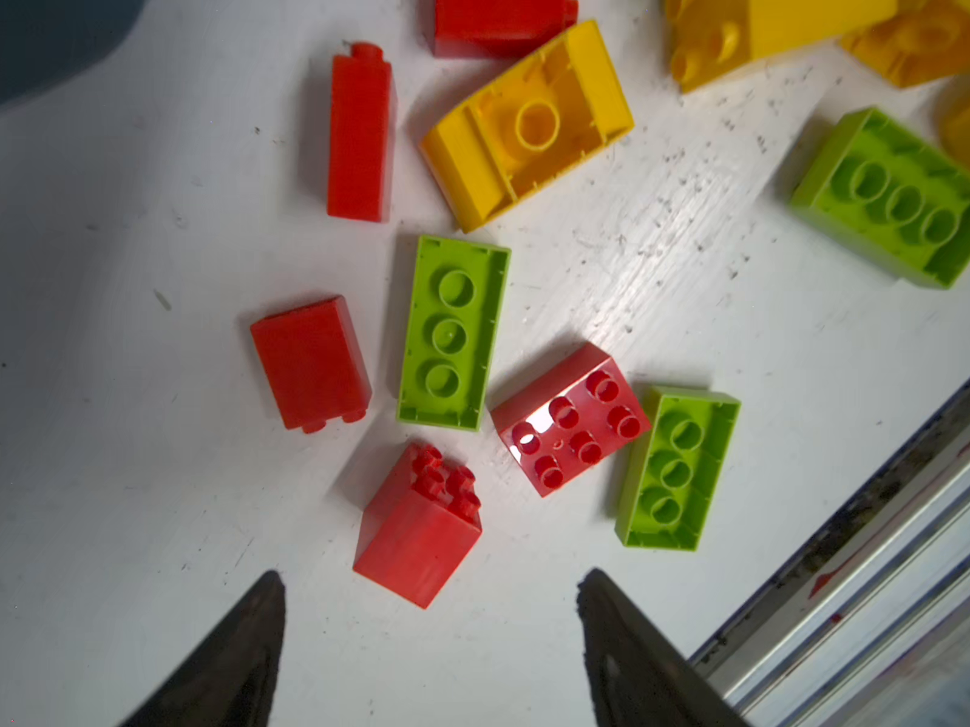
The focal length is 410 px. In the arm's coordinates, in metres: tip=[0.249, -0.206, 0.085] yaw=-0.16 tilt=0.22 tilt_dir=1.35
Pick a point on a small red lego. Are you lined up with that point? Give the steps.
Small red lego: pixel (306, 340)
Where the gripper would land: (425, 453)
Error right in the picture ≈ -0.041 m
Error up in the picture ≈ 0.042 m
Picture right, in the arm's axes = (cos(yaw), sin(yaw)) = (cos(-0.16), sin(-0.16)) = (0.987, -0.159)
Picture up, in the arm's axes = (-sin(yaw), cos(yaw)) = (0.159, 0.987)
Move = error right · picture right + error up · picture up = -0.041 · (0.987, -0.159) + 0.042 · (0.159, 0.987) = (-0.034, 0.048) m
Goal = tip + move = (0.249, -0.206) + (-0.034, 0.048) = (0.215, -0.158) m
Length of the move = √((-0.034)² + 0.048²) = 0.059 m
Lined up (within 0.02 m)? 0.059 ≥ 0.02, so no
